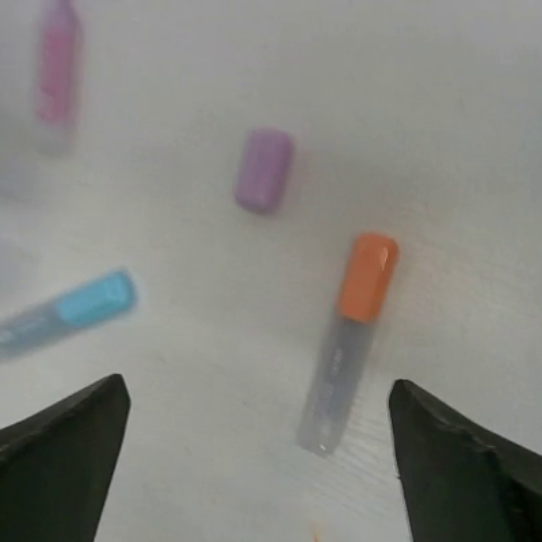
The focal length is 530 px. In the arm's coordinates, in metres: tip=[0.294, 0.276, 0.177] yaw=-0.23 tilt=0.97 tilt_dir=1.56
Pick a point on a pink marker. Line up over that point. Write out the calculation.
Pink marker: at (60, 26)
Spot straight below the gripper: (350, 376)
Offset right in the picture ≈ -0.176 m
Offset up in the picture ≈ 0.215 m
Picture right, in the arm's axes = (cos(yaw), sin(yaw)) = (cos(-0.23), sin(-0.23)) = (0.974, -0.228)
Picture up, in the arm's axes = (-sin(yaw), cos(yaw)) = (0.228, 0.974)
Move = offset right × picture right + offset up × picture up = -0.176 × (0.974, -0.228) + 0.215 × (0.228, 0.974) = (-0.122, 0.250) m
New position = tip + move = (0.294, 0.276) + (-0.122, 0.250) = (0.172, 0.526) m
Distance to move = √((-0.122)² + 0.250²) = 0.278 m
Lined up already (within 0.02 m)? 0.278 ≥ 0.02, so no
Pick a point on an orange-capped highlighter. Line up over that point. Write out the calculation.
Orange-capped highlighter: at (374, 256)
Spot straight below the gripper: (350, 376)
Offset right in the picture ≈ 0.016 m
Offset up in the picture ≈ 0.061 m
Picture right, in the arm's axes = (cos(yaw), sin(yaw)) = (cos(-0.23), sin(-0.23)) = (0.974, -0.228)
Picture up, in the arm's axes = (-sin(yaw), cos(yaw)) = (0.228, 0.974)
Move = offset right × picture right + offset up × picture up = 0.016 × (0.974, -0.228) + 0.061 × (0.228, 0.974) = (0.029, 0.056) m
New position = tip + move = (0.294, 0.276) + (0.029, 0.056) = (0.323, 0.332) m
Distance to move = √(0.029² + 0.056²) = 0.063 m
Lined up already (within 0.02 m)? 0.063 ≥ 0.02, so no
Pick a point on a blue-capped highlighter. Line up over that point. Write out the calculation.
Blue-capped highlighter: at (109, 297)
Spot straight below the gripper: (350, 376)
Offset right in the picture ≈ -0.140 m
Offset up in the picture ≈ 0.045 m
Picture right, in the arm's axes = (cos(yaw), sin(yaw)) = (cos(-0.23), sin(-0.23)) = (0.974, -0.228)
Picture up, in the arm's axes = (-sin(yaw), cos(yaw)) = (0.228, 0.974)
Move = offset right × picture right + offset up × picture up = -0.140 × (0.974, -0.228) + 0.045 × (0.228, 0.974) = (-0.126, 0.076) m
New position = tip + move = (0.294, 0.276) + (-0.126, 0.076) = (0.168, 0.352) m
Distance to move = √((-0.126)² + 0.076²) = 0.147 m
Lined up already (within 0.02 m)? 0.147 ≥ 0.02, so no
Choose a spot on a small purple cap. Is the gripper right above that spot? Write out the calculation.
Small purple cap: at (268, 152)
Spot straight below the gripper: (350, 376)
Offset right in the picture ≈ -0.039 m
Offset up in the picture ≈ 0.120 m
Picture right, in the arm's axes = (cos(yaw), sin(yaw)) = (cos(-0.23), sin(-0.23)) = (0.974, -0.228)
Picture up, in the arm's axes = (-sin(yaw), cos(yaw)) = (0.228, 0.974)
Move = offset right × picture right + offset up × picture up = -0.039 × (0.974, -0.228) + 0.120 × (0.228, 0.974) = (-0.011, 0.126) m
New position = tip + move = (0.294, 0.276) + (-0.011, 0.126) = (0.283, 0.402) m
Distance to move = √((-0.011)² + 0.126²) = 0.126 m
Lined up (within 0.02 m)? 0.126 ≥ 0.02, so no
